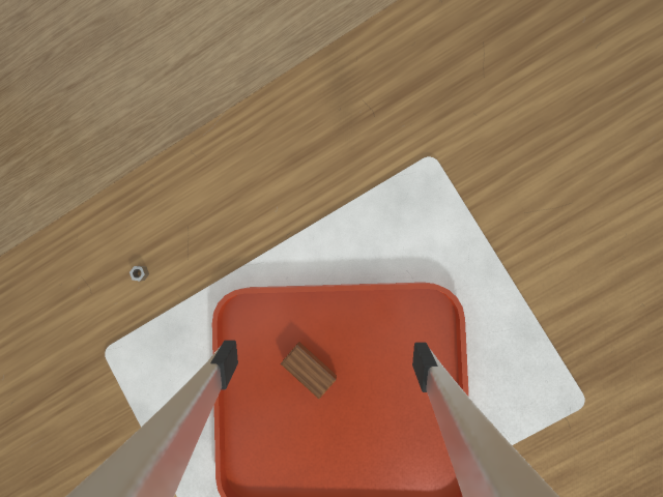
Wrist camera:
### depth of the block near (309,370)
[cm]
approx. 25.6 centimetres

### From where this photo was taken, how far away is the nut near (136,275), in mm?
approx. 286 millimetres

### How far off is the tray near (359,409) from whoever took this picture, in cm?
approx. 26.4 centimetres

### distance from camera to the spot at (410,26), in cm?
approx. 27.6 centimetres

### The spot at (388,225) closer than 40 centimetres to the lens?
yes

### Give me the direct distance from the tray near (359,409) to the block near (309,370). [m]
approx. 0.057 metres

